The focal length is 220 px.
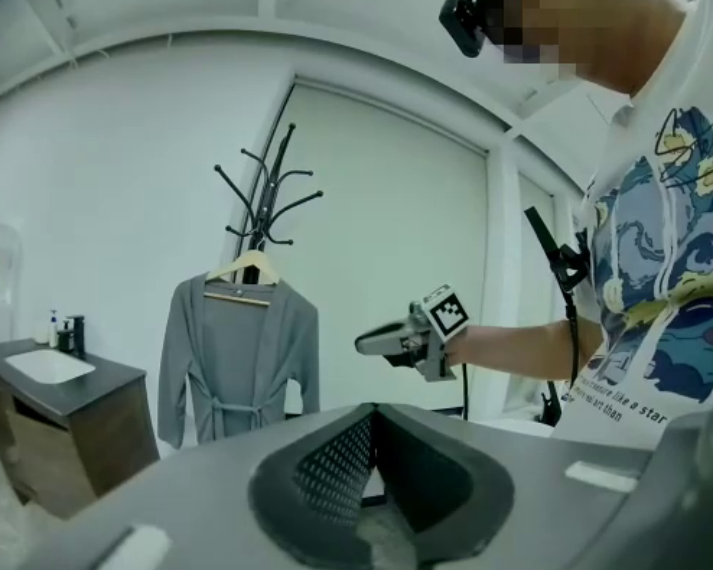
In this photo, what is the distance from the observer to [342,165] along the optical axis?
3.810 feet

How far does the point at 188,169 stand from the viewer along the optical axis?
844 millimetres

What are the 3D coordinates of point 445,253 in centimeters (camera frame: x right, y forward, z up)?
(54.4, 127.4, 20.2)

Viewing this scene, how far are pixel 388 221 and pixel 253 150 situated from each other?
80.1 centimetres

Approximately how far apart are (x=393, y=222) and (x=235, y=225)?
32.36 inches

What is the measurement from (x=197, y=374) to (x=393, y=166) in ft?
4.514

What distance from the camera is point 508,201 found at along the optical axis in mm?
1267

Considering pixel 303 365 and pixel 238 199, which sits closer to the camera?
pixel 303 365

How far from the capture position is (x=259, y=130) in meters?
0.937

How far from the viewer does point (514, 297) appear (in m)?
1.223

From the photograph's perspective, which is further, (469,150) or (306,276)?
(469,150)

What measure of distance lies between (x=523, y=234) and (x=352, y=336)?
1552mm

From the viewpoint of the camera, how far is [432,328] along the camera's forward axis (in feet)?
1.036

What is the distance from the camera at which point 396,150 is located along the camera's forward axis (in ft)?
4.067

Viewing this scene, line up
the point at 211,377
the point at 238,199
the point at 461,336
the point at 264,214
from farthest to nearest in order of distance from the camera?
1. the point at 238,199
2. the point at 264,214
3. the point at 211,377
4. the point at 461,336

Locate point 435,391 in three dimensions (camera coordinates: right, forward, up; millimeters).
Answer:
(479, 1195, -659)

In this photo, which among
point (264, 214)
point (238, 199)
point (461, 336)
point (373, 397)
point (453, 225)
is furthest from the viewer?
point (453, 225)

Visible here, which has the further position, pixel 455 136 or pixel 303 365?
pixel 455 136

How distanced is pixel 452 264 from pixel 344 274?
26.84 inches

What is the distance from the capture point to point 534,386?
1.378m

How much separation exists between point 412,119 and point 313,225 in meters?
1.014

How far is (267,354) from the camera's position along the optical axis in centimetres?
60.6

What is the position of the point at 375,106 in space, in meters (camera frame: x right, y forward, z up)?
(0.106, 1.216, 1.178)
